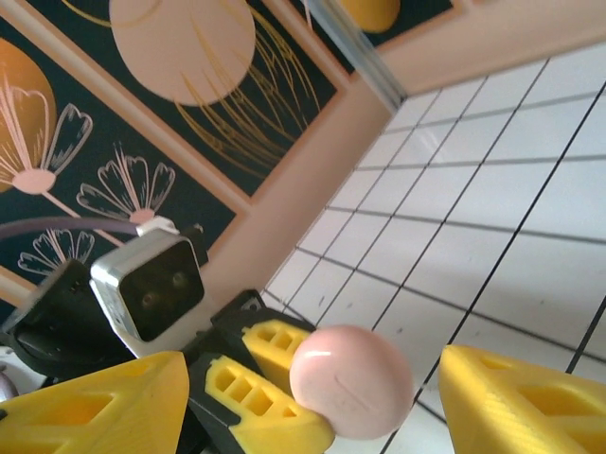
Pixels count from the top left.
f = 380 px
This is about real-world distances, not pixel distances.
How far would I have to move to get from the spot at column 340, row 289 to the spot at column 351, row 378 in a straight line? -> About 16.0 inches, straight-line.
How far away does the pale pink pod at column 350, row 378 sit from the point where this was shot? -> Close to 5.4 inches.
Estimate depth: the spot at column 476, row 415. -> 2.9 inches, roughly.
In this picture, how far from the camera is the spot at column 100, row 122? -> Approximately 24.8 inches.
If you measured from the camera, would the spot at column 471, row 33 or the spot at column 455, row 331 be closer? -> Should be the spot at column 455, row 331.
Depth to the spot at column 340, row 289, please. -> Somewhere near 21.3 inches.
